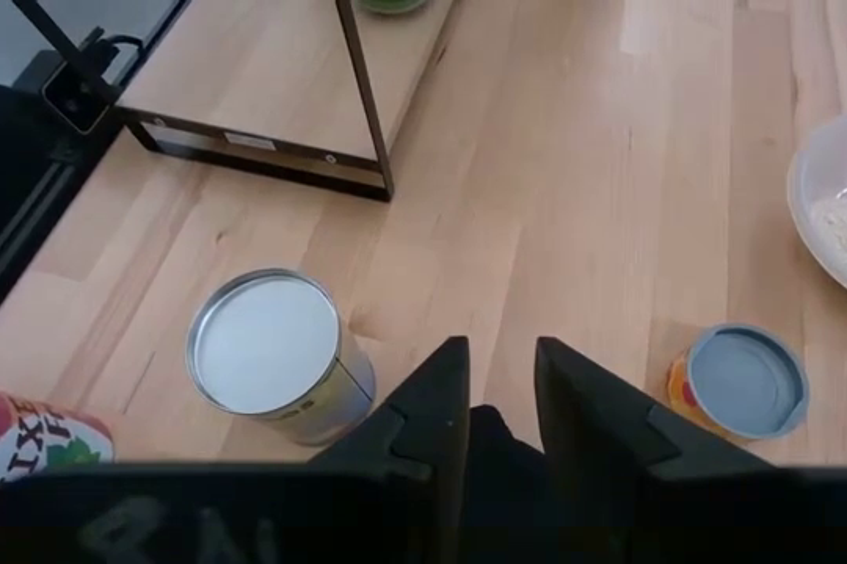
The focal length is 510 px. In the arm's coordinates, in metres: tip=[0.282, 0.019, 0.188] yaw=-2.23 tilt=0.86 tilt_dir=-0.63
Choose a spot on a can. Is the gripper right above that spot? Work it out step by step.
Can: pixel (278, 365)
Going straight down, the gripper lands at: (487, 477)
Error right in the picture ≈ -0.092 m
Error up in the picture ≈ 0.037 m
Picture right, in the arm's axes = (cos(yaw), sin(yaw)) = (cos(-2.23), sin(-2.23)) = (-0.612, -0.790)
Picture up, in the arm's axes = (-sin(yaw), cos(yaw)) = (0.790, -0.612)
Move = error right × picture right + error up × picture up = -0.092 × (-0.612, -0.790) + 0.037 × (0.790, -0.612) = (0.086, 0.050) m
Goal = tip + move = (0.282, 0.019) + (0.086, 0.050) = (0.368, 0.069) m
Length of the move = √(0.086² + 0.050²) = 0.099 m
Lined up (within 0.02 m)? 0.099 ≥ 0.02, so no
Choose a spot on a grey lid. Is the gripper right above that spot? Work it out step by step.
Grey lid: pixel (745, 370)
Going straight down, the gripper lands at: (487, 477)
Error right in the picture ≈ 0.145 m
Error up in the picture ≈ 0.056 m
Picture right, in the arm's axes = (cos(yaw), sin(yaw)) = (cos(-2.23), sin(-2.23)) = (-0.612, -0.790)
Picture up, in the arm's axes = (-sin(yaw), cos(yaw)) = (0.790, -0.612)
Move = error right × picture right + error up × picture up = 0.145 × (-0.612, -0.790) + 0.056 × (0.790, -0.612) = (-0.044, -0.149) m
Goal = tip + move = (0.282, 0.019) + (-0.044, -0.149) = (0.238, -0.130) m
Length of the move = √((-0.044)² + (-0.149)²) = 0.155 m
Lined up (within 0.02 m)? 0.155 ≥ 0.02, so no
